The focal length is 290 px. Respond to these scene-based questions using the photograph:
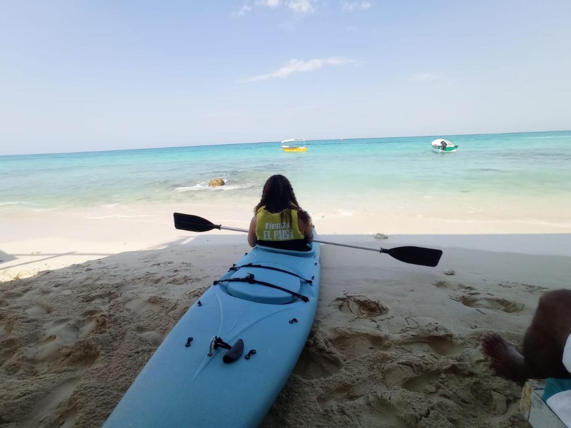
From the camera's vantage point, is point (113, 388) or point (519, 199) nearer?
point (113, 388)

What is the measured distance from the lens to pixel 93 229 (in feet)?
22.2

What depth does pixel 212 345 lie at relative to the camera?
1771 mm

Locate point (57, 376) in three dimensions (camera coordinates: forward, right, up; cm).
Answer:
(199, -154, -110)

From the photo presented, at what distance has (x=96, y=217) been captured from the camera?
26.7 feet

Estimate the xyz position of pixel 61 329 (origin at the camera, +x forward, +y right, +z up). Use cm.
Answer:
(254, -193, -100)

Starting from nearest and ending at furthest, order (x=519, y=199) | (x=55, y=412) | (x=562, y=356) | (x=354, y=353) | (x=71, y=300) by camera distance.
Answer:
(x=562, y=356) → (x=55, y=412) → (x=354, y=353) → (x=71, y=300) → (x=519, y=199)

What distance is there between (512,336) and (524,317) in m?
0.39

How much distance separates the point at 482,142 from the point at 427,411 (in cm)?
5061

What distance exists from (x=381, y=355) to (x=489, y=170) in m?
14.5

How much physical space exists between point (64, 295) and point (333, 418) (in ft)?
10.1

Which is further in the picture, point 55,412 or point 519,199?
point 519,199

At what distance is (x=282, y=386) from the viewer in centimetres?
173

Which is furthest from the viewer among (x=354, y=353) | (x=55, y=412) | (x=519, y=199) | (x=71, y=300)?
(x=519, y=199)

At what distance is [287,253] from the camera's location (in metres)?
3.27

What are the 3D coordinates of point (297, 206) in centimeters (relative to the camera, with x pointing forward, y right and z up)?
(320, 13, 8)

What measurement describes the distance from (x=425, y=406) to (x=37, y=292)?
12.8ft

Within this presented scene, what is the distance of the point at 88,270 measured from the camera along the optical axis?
4.03m

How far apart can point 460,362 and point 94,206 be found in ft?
35.8

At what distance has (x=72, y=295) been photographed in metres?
3.19

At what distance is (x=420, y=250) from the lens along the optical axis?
3293mm

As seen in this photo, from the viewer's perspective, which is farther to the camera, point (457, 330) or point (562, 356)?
point (457, 330)

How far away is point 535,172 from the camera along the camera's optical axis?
11891mm
